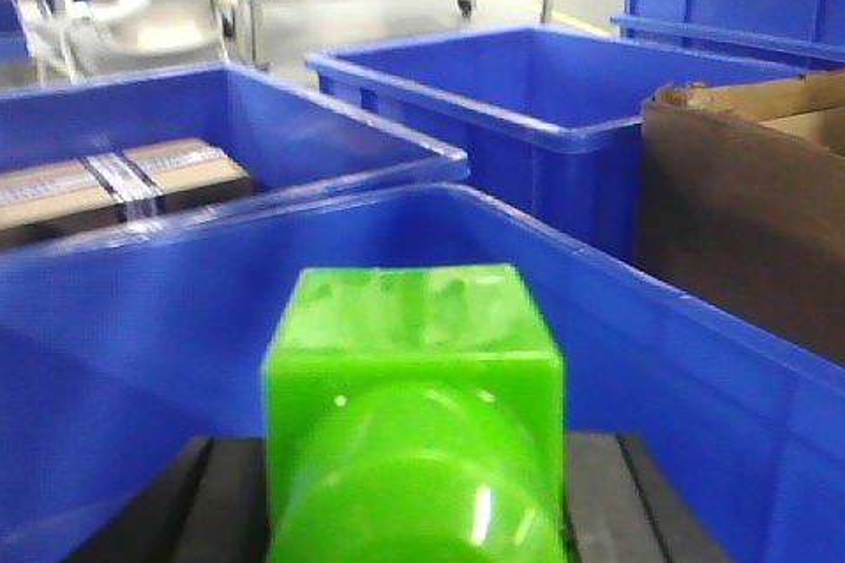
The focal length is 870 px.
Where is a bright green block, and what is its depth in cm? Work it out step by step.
Position in the image: (411, 373)
Edges: (267, 486), (563, 486)
Apparent span = 563 − 267 = 296 px
Physical span ≈ 3.1 cm
Depth = focal length × physical span ÷ apparent span = 870 × 3.1 ÷ 296 = 9.1 cm
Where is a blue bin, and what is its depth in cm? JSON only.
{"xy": [69, 392], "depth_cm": 46.7}
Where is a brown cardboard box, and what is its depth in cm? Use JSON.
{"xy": [808, 214], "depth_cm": 54.8}
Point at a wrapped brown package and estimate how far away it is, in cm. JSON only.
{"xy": [94, 186], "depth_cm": 81.1}
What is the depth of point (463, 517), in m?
0.077
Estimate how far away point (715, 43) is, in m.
1.122
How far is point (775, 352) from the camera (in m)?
0.364
